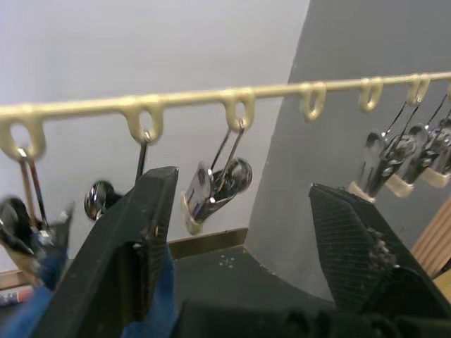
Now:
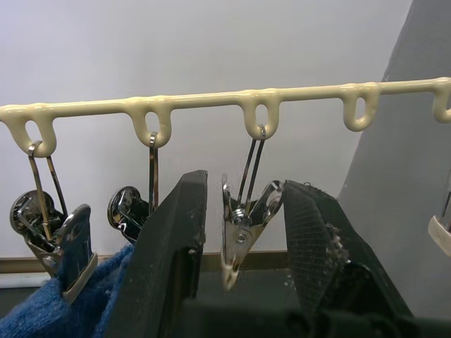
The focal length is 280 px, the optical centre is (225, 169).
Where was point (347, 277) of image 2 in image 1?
on the gripper
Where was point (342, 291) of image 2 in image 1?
on the gripper
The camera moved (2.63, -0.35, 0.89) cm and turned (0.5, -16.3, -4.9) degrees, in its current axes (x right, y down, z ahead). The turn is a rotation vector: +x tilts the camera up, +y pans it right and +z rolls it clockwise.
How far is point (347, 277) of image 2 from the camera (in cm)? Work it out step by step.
In image 1: it moves with the camera, so can't triangulate
Estimated depth ≈ 6.4 cm
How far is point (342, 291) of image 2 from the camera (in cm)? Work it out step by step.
In image 1: it moves with the camera, so can't triangulate
Estimated depth ≈ 6.4 cm
